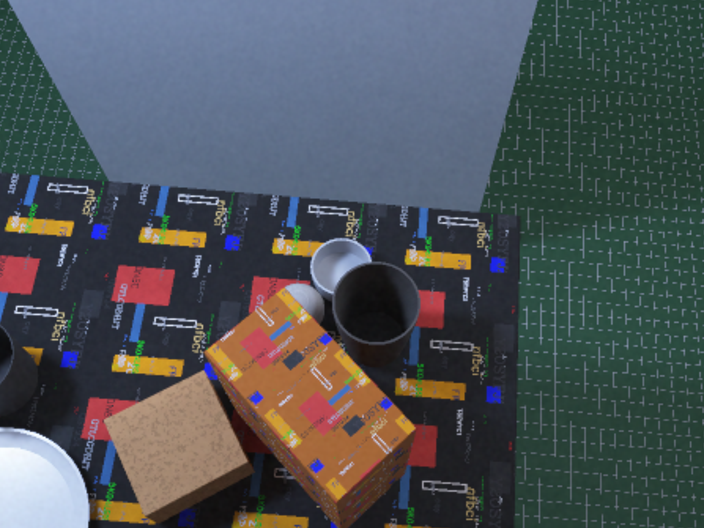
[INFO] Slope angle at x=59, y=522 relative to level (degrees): 0 deg
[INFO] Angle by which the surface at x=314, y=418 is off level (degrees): 0 deg
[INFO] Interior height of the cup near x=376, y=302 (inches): 5 inches
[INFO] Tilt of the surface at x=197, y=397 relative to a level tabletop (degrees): 0 deg
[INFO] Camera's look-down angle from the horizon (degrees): 67 deg
